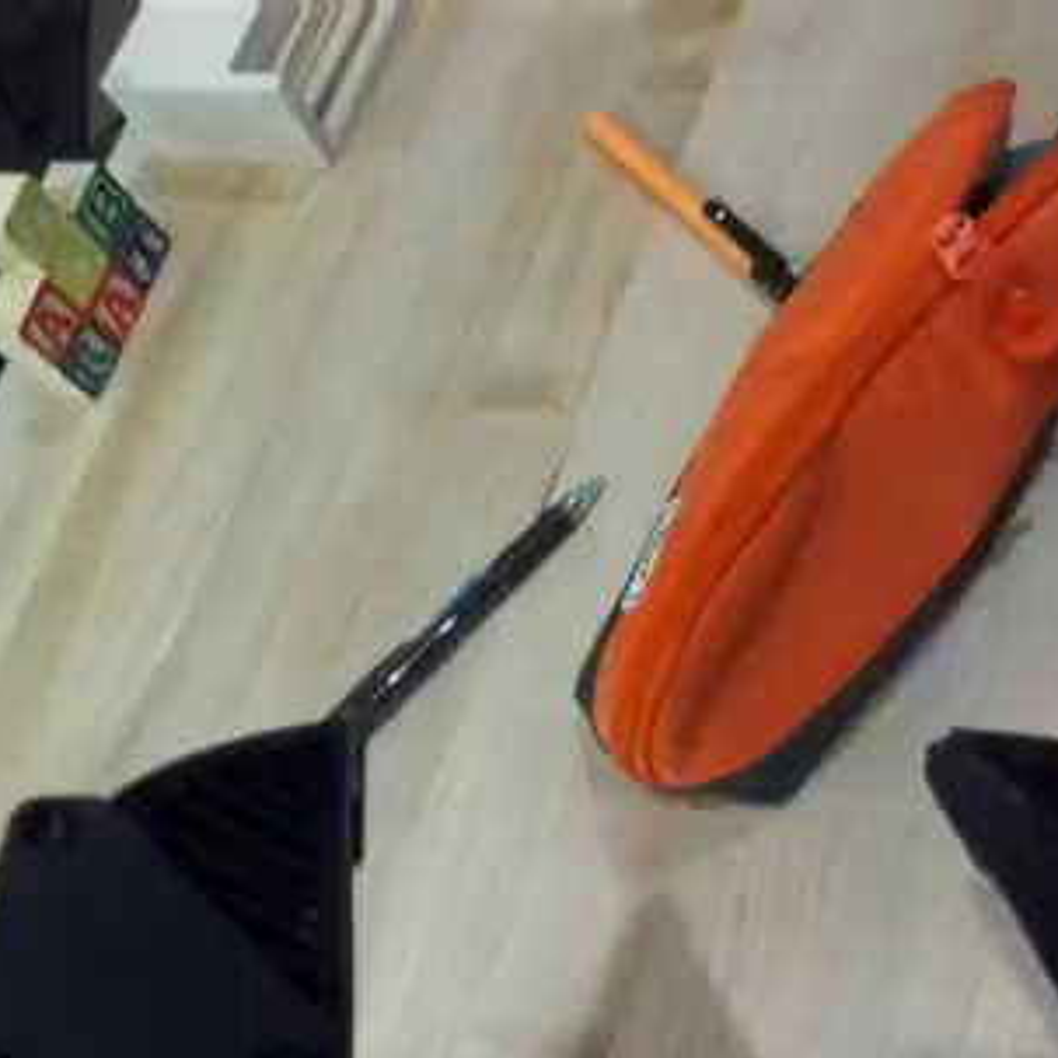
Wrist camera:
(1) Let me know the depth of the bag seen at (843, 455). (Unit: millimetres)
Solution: Approximately 344 mm
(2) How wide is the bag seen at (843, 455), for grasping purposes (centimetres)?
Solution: Approximately 9.2 cm
